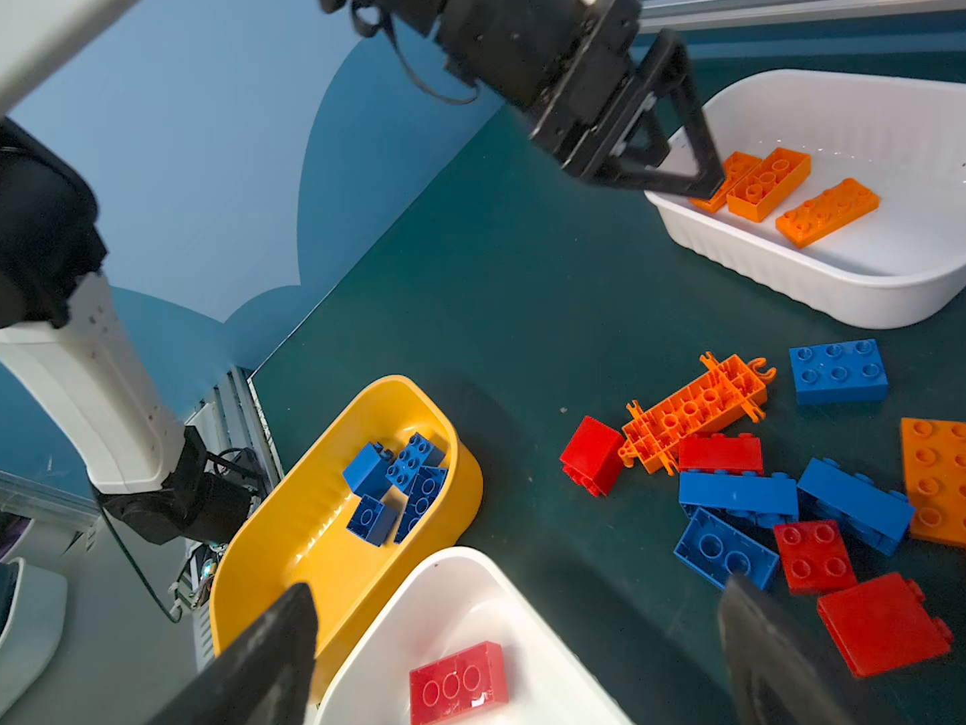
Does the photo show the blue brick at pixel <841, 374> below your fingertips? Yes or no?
no

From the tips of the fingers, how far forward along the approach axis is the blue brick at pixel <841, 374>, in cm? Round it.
19cm

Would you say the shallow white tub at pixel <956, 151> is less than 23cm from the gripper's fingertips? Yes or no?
no

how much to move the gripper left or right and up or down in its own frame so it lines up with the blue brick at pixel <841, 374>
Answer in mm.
right: 217mm, down: 58mm

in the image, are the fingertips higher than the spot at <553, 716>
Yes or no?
yes

